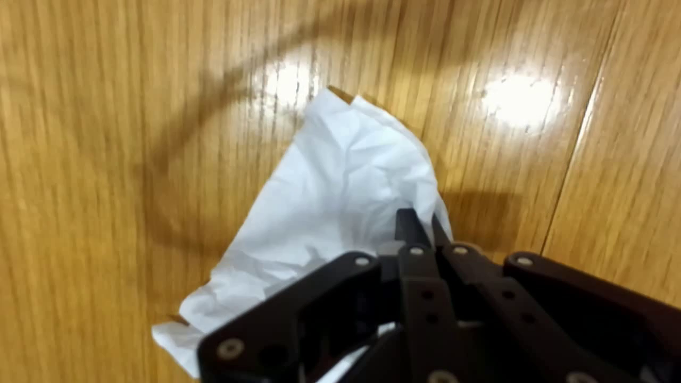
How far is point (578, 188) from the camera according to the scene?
17.1cm

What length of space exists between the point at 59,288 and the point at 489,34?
247 mm

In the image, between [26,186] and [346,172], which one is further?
[26,186]

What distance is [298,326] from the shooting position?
9.3 cm

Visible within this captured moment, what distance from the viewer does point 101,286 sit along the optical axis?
0.209 meters

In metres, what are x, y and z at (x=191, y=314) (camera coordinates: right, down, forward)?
(-0.076, 0.061, 0.195)

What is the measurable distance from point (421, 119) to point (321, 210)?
0.194ft

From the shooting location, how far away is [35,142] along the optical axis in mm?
186

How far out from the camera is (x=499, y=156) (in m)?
0.170

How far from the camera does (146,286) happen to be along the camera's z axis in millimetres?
206

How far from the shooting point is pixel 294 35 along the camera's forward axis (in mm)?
161

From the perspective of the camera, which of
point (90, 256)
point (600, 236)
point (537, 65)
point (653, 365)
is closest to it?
point (653, 365)

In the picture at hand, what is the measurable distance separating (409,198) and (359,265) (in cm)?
5.5

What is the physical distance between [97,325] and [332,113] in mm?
179

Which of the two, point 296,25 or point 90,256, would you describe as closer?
point 296,25

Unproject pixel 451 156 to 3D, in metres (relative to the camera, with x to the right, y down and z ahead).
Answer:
(0.047, -0.016, 0.171)

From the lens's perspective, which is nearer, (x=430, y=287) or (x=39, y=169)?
(x=430, y=287)

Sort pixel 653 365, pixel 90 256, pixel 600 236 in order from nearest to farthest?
pixel 653 365 < pixel 600 236 < pixel 90 256

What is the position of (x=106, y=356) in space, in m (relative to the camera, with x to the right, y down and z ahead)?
(-0.136, 0.094, 0.224)

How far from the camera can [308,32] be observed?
16.1 centimetres

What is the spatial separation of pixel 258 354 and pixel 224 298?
0.115m

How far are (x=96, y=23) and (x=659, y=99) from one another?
0.773 feet

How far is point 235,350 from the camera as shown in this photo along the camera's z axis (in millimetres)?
84
